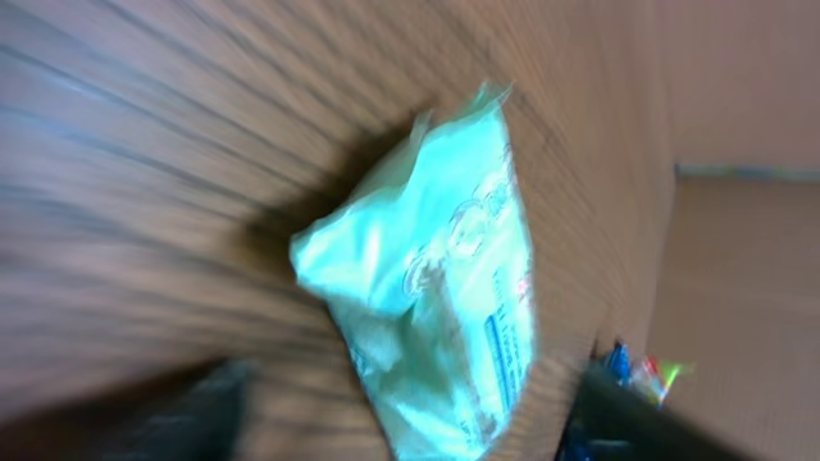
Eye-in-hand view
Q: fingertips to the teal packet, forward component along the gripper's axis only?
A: 0.5 in
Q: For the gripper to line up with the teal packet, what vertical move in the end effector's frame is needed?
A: 1.0 in up
